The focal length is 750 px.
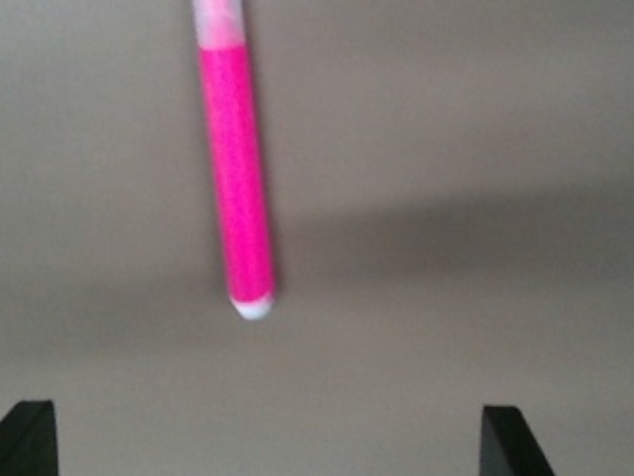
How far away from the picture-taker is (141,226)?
0.889 ft

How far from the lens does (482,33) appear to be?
0.774 ft

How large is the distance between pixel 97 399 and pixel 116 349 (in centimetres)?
2.5

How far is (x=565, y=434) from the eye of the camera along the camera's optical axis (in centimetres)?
29.8

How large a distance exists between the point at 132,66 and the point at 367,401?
0.15 metres

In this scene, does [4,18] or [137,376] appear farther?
[137,376]

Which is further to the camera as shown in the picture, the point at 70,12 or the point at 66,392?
the point at 66,392

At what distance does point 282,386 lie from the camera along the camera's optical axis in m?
0.30

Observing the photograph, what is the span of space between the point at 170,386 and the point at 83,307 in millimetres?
46

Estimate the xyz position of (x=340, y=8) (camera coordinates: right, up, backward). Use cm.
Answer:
(0.7, 7.4, -23.5)

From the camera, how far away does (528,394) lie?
291 mm

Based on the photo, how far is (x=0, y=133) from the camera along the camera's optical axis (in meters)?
0.26

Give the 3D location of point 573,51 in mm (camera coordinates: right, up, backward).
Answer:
(84, 61, -237)

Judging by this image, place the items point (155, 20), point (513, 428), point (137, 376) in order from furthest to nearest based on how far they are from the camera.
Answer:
1. point (137, 376)
2. point (155, 20)
3. point (513, 428)

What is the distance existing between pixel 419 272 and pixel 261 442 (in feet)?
0.32

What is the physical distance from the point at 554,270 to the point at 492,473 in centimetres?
14.1

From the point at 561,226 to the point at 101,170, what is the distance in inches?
6.43

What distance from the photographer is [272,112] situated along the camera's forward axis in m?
0.25

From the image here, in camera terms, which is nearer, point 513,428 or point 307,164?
point 513,428

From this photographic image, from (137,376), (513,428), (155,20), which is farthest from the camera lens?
(137,376)

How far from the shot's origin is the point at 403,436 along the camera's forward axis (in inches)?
11.90

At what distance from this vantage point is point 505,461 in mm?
132

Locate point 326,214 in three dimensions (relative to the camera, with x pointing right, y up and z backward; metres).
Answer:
(0.003, 0.009, -0.265)
